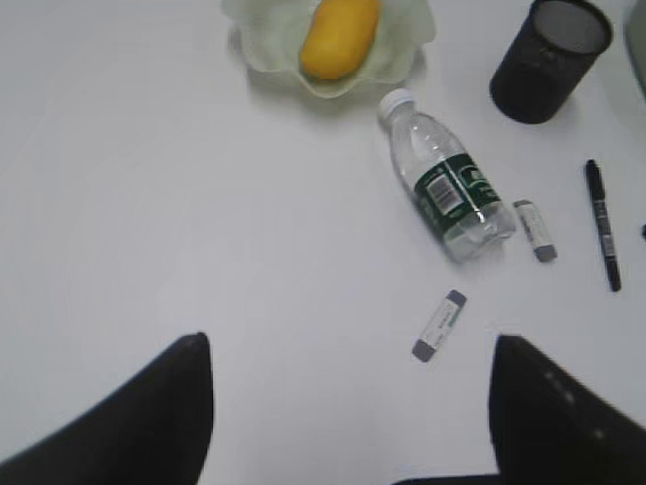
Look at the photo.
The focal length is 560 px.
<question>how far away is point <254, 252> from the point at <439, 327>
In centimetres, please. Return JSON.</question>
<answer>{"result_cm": 16.6}</answer>
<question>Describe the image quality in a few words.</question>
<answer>Slightly soft, with blurry gripper fingers.</answer>
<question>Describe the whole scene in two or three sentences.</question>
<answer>Several everyday objects sit on a plain white surface, mostly toward the top and right, including a pale bowl holding a yellow-orange item, a clear plastic bottle, a dark cylindrical container, a dark pen and two small grey-and-black pieces. Two dark gripper fingers reach in from the bottom edge, and the left side of the surface is largely empty.</answer>
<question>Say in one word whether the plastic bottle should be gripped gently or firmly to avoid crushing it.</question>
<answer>Gently</answer>
